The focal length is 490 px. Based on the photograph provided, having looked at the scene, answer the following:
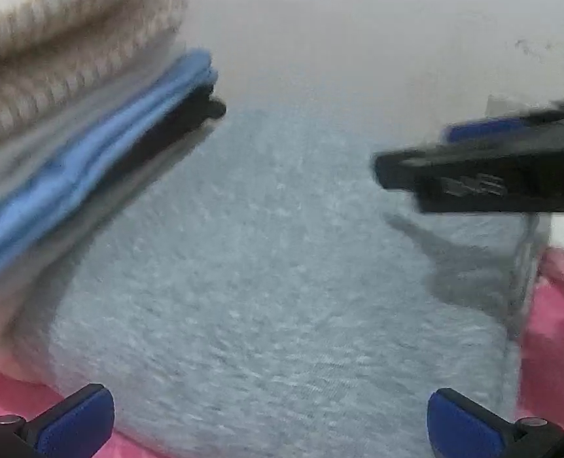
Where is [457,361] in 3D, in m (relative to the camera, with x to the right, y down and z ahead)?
(0.066, 0.049, 0.170)

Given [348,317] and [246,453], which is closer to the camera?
[246,453]

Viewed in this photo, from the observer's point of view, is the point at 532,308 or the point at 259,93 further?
the point at 259,93

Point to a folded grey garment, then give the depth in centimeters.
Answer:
(269,290), 21.7 centimeters

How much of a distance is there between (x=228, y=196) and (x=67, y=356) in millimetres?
125

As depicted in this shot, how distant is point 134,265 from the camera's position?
0.228 metres

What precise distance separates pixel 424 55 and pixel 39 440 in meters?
1.090

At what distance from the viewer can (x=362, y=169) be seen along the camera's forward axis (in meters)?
0.294

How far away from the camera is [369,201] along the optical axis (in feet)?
0.879

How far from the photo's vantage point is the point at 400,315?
195 millimetres

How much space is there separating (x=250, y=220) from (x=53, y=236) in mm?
103

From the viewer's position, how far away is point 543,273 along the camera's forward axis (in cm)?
27.5

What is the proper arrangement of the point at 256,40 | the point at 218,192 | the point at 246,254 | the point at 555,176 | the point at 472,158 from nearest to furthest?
1. the point at 555,176
2. the point at 472,158
3. the point at 246,254
4. the point at 218,192
5. the point at 256,40

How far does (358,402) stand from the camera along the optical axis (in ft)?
0.538

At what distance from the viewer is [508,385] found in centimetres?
16.4

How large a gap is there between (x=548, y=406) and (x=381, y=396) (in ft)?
0.357

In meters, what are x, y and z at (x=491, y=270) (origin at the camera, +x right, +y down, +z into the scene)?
(0.097, 0.018, 0.210)

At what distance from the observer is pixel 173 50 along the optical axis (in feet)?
1.006
